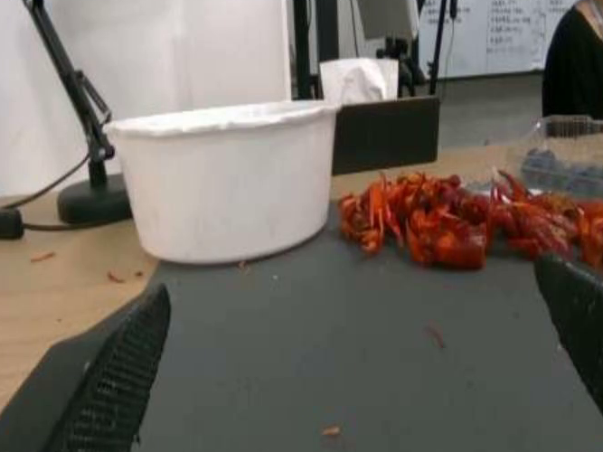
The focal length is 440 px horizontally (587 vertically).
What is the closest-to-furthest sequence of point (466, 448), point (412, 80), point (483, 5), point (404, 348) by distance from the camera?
1. point (466, 448)
2. point (404, 348)
3. point (412, 80)
4. point (483, 5)

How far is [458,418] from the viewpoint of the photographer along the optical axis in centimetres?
18.4

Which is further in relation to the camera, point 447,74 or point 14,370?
point 447,74

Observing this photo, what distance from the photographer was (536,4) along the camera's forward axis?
2.48m

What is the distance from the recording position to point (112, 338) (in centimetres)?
9.4

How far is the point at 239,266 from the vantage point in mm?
367

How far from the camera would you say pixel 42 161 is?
2.398ft

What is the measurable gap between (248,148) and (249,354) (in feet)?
0.44

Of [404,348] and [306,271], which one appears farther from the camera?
[306,271]

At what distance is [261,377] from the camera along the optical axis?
22.5 cm

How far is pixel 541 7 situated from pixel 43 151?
2.64 metres

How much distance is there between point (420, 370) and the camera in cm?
21.7

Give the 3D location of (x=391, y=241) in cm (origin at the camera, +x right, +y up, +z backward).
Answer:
(7.8, -1.1, -38.3)

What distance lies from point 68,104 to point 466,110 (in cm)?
248.0

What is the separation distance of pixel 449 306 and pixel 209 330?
5.94 inches

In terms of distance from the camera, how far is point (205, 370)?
9.29 inches

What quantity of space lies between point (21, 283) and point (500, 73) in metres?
2.67

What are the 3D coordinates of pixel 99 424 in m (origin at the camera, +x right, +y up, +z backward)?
(-0.039, -0.029, -0.085)

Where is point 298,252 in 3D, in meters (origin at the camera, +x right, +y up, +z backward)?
(-0.002, -0.018, -0.380)

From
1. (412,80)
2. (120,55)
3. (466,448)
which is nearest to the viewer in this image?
(466,448)

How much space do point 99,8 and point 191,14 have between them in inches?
5.82

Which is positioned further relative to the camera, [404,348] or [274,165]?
[274,165]

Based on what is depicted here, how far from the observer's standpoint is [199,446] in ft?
0.61
